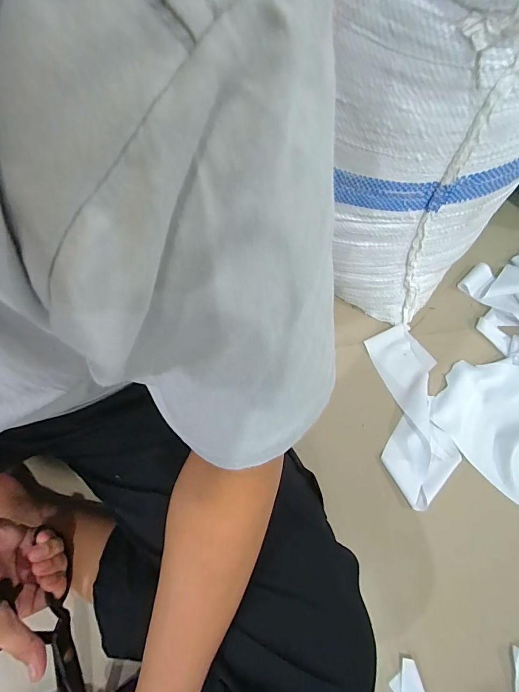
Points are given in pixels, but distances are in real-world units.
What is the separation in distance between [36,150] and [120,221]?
0.019 meters

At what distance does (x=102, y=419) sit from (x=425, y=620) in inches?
16.31

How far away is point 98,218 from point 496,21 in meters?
0.330

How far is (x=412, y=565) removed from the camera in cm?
42.0

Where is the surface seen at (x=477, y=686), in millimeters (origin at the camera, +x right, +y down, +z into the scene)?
(228, 356, 374)

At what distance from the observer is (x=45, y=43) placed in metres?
0.064

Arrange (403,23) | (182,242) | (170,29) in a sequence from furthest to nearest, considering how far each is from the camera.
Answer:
(403,23) > (182,242) > (170,29)

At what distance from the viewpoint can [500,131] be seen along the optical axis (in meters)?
0.337

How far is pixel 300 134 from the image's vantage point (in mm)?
93

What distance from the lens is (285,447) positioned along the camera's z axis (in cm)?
23.4

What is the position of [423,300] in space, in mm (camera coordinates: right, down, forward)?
(238, -66, 531)

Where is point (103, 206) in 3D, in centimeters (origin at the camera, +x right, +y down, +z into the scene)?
(-3.4, -3.1, 8.1)

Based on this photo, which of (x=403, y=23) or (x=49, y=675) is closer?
(x=403, y=23)

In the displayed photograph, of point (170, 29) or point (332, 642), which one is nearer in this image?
point (170, 29)

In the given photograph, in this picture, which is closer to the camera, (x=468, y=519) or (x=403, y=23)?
(x=403, y=23)

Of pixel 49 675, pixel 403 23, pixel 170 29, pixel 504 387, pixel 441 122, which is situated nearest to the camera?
pixel 170 29

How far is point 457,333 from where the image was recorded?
53.4cm

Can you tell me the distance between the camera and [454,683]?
0.375 metres

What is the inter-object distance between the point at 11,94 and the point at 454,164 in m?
0.389

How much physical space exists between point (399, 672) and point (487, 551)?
0.165 metres

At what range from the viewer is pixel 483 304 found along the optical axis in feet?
1.790

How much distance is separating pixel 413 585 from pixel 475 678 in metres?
0.098

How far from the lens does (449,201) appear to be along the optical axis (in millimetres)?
399
